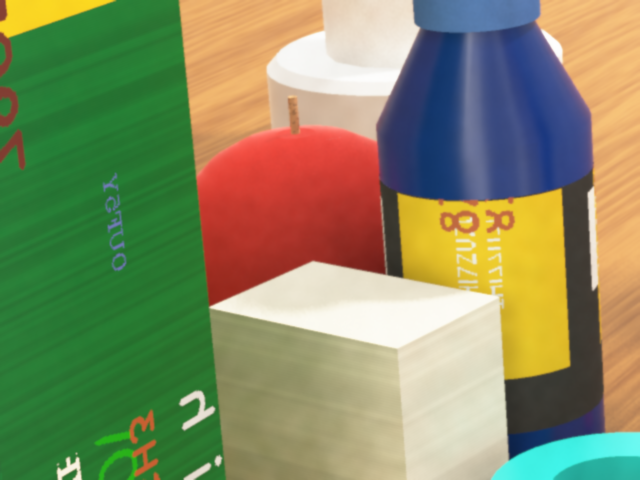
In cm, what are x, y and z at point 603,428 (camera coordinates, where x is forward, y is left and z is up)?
(57.5, -7.0, -4.7)

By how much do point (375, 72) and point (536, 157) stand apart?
295 mm

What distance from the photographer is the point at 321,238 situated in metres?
0.603

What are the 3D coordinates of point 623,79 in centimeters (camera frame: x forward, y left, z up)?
(93.2, -12.1, 6.4)

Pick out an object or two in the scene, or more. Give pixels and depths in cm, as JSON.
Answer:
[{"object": "bottle", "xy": [501, 201], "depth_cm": 53.8}]

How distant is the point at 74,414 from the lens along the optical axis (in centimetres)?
39.6

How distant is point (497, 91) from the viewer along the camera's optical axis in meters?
0.536

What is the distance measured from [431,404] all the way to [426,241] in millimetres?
46

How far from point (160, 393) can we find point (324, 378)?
0.111 meters

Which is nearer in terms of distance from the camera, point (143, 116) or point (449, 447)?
point (143, 116)

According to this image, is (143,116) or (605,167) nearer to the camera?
(143,116)

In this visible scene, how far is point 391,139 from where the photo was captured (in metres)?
0.547

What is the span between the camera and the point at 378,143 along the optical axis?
1.825ft

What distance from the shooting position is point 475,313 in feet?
1.724

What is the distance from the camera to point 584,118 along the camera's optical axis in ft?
1.799

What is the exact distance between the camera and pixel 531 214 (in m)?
0.540

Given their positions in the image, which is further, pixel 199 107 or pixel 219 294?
pixel 199 107

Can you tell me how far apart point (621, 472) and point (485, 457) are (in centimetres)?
3.1
